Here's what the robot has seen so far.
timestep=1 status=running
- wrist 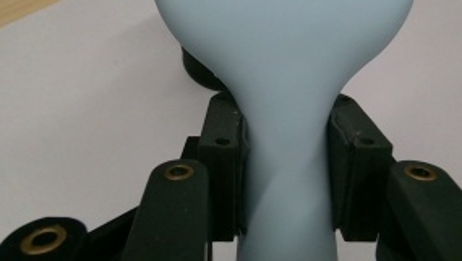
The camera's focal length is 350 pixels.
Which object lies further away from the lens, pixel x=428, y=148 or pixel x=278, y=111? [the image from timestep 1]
Pixel x=428, y=148 is the farther one.
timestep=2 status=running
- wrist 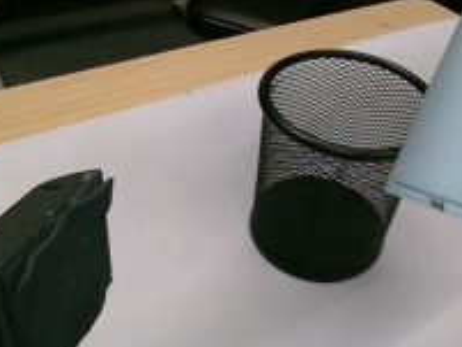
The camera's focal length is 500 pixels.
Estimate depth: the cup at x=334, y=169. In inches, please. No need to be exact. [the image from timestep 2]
Looks like 9 in.
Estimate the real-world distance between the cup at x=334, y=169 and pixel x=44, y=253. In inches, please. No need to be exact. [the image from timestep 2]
Roughly 6 in.
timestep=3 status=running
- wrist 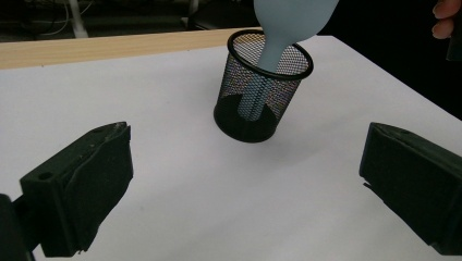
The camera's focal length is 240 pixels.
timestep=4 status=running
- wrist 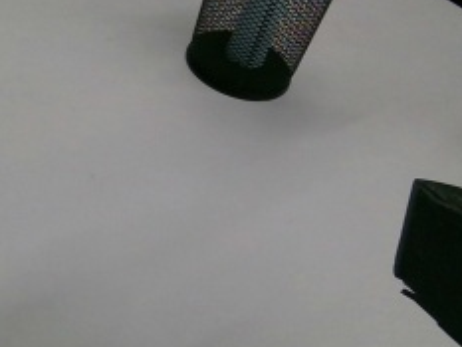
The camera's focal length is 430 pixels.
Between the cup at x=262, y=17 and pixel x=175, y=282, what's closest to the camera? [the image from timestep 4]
Pixel x=175, y=282.
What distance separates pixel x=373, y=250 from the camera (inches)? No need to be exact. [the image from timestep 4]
Pixel x=373, y=250 sits about 10 in away.
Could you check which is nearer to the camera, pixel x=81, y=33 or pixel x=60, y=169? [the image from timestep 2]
Pixel x=60, y=169, it seems.
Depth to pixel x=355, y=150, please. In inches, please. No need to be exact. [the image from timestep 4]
Somewhere near 12 in.
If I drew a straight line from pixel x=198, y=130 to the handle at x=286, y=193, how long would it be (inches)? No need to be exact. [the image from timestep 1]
7 in or so.
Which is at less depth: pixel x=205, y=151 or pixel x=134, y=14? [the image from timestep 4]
Pixel x=205, y=151 is closer.
